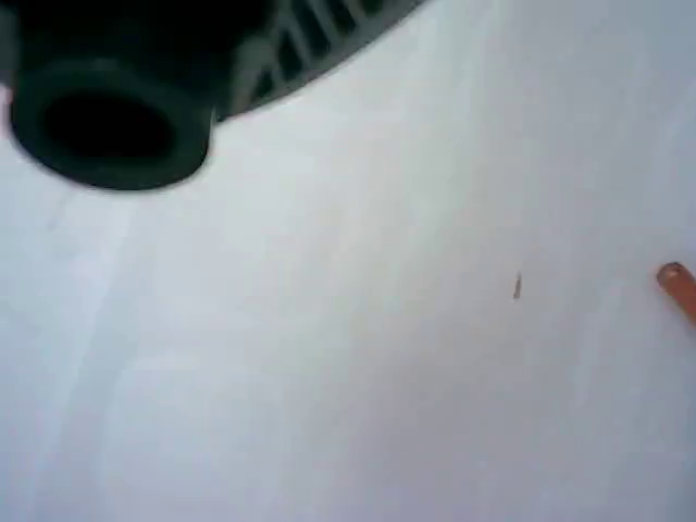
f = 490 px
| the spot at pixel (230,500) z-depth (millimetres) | 299 |
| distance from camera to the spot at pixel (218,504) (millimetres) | 298 |
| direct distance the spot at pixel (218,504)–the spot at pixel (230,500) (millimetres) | 7 |
